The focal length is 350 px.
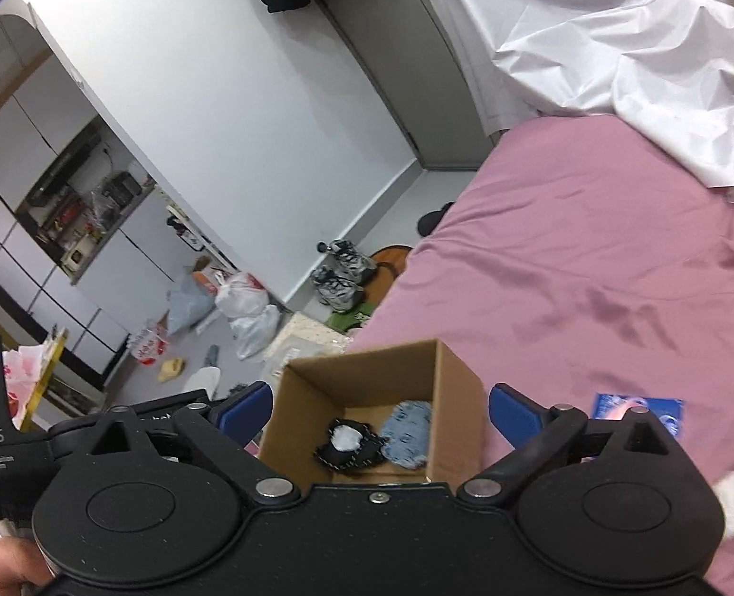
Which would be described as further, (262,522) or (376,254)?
(376,254)

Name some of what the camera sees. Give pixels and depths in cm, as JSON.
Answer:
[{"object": "black soft toy", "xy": [348, 446], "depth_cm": 28.1}]

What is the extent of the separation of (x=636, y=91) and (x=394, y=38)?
96.3 centimetres

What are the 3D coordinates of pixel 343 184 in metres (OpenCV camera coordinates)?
(-0.094, -0.439, 1.333)

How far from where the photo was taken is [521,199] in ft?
1.270

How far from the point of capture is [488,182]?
1.467 ft

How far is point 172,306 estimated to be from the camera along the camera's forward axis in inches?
70.47

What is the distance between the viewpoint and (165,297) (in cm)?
202.7

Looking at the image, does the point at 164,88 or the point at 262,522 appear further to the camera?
the point at 164,88

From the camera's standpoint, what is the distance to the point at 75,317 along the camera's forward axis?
6.406 feet

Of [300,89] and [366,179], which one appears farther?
[366,179]

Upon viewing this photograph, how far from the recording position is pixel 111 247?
1.737m

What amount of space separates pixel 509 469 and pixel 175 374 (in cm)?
181.5

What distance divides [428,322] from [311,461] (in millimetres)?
176

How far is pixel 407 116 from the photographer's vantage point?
1339 mm

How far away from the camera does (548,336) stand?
266 mm

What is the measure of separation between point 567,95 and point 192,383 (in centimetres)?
163.2

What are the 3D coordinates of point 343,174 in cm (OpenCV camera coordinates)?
(-9.3, -48.0, 132.4)
